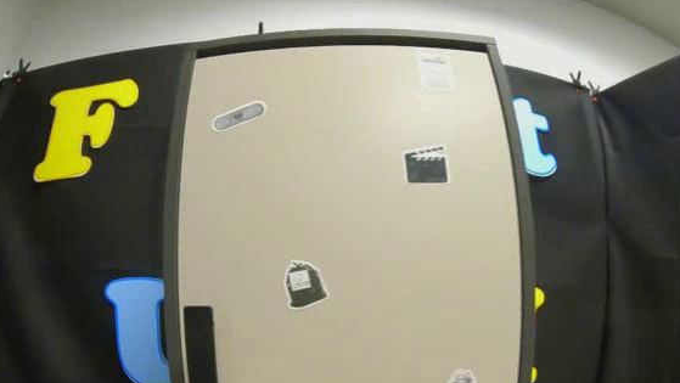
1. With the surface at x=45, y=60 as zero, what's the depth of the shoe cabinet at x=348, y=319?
-25 inches.
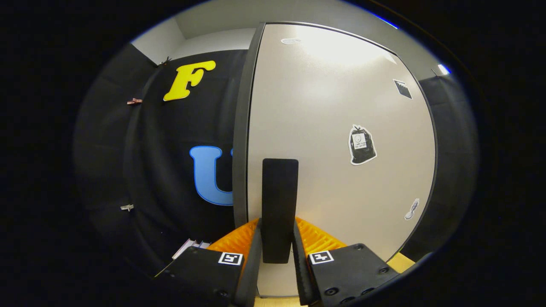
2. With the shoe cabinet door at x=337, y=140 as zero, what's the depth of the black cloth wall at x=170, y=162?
15 inches.
